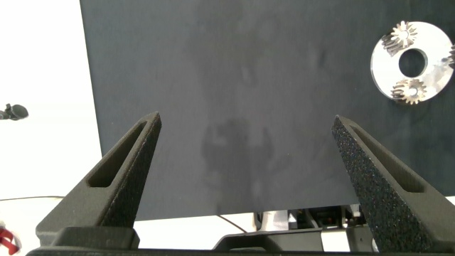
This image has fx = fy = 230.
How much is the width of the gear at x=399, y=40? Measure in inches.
1.4
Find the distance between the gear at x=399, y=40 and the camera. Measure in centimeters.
38.8
